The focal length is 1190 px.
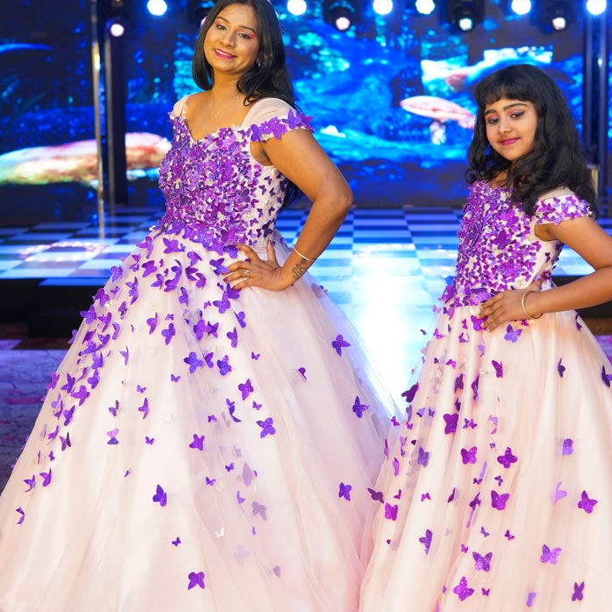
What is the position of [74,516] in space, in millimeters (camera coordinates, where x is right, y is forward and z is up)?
(-466, 2406, -424)

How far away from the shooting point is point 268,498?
2.40 m

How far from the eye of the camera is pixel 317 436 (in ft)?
8.34

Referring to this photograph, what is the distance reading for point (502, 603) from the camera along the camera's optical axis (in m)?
2.20

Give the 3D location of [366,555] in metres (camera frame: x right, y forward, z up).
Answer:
(0.12, 2.45, -0.52)

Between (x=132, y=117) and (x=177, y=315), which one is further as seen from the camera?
(x=132, y=117)

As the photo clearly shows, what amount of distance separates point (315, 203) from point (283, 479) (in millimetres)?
587

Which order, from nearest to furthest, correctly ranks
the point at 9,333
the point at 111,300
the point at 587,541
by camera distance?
the point at 587,541 < the point at 111,300 < the point at 9,333

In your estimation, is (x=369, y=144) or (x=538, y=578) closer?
(x=538, y=578)

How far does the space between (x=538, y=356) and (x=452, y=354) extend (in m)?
0.18

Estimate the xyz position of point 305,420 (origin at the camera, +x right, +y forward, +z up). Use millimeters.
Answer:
(-2, 2516, -244)

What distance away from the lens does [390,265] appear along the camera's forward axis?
325 inches

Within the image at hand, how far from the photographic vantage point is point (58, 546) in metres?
2.40

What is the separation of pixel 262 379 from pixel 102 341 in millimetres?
353

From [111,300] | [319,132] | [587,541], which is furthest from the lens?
[319,132]

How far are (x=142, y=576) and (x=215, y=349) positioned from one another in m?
0.49

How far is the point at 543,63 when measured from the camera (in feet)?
39.8

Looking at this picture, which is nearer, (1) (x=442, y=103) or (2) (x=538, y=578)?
(2) (x=538, y=578)

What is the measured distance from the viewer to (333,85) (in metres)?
12.1

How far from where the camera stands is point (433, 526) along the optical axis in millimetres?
2281

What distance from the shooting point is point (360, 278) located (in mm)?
7713

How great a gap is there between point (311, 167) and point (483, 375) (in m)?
0.58

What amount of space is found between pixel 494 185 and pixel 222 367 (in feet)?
2.20
